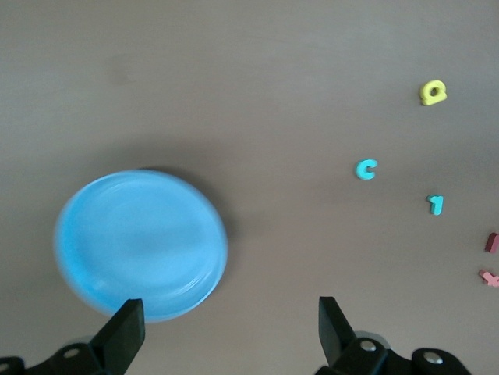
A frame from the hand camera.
Operator: What's the sideways correction so the jaws line up with the blue plate located at <140, 244>? Answer in a sentence.
Robot: The side offset from the fingertips to the blue plate located at <140, 244> works out to 0.133 meters left.
Operator: Moving forward 0.37 meters along where it's aimed, does the hand stay short of the blue plate located at <140, 244>?
Robot: no
